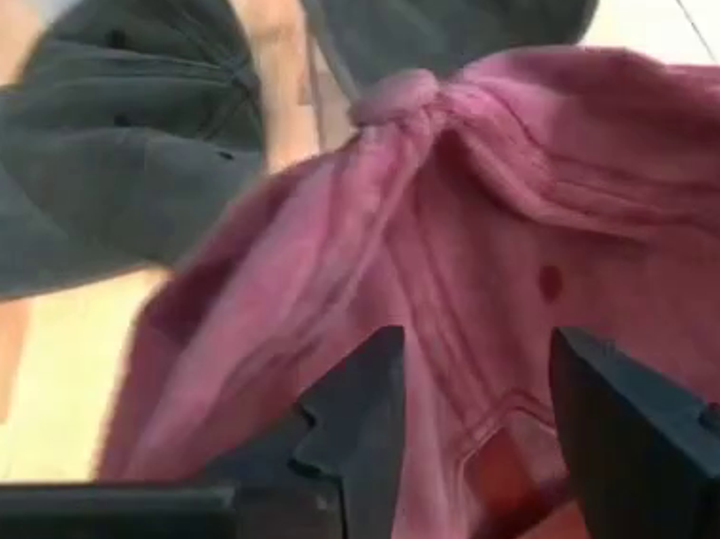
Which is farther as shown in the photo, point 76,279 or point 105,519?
point 76,279

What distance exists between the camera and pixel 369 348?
94mm

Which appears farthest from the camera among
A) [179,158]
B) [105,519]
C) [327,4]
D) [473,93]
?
[179,158]

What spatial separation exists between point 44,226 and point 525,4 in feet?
0.885

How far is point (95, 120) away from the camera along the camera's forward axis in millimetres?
317

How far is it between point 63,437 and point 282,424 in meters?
0.265

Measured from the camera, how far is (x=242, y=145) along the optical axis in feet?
1.126

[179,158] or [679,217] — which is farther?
[179,158]

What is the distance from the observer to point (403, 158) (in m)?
0.108

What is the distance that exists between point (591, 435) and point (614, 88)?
0.074 m

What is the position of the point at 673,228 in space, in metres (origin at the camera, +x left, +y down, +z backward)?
(-0.069, -0.009, -0.127)

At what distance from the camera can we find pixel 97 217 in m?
0.321

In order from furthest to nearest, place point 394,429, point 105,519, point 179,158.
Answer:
point 179,158
point 394,429
point 105,519

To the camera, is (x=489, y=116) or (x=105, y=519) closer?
(x=105, y=519)

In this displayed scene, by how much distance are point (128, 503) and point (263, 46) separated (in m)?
0.404

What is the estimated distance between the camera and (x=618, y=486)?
0.244 feet

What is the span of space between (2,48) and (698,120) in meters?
0.465

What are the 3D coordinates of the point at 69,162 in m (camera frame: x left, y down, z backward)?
(0.141, -0.053, -0.314)

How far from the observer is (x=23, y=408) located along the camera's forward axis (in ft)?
1.006

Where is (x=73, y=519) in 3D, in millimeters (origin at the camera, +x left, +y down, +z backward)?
(16, 14, -36)

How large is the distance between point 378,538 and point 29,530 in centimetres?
5.1

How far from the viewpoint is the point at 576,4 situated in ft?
0.986

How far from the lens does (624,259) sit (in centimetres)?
13.3
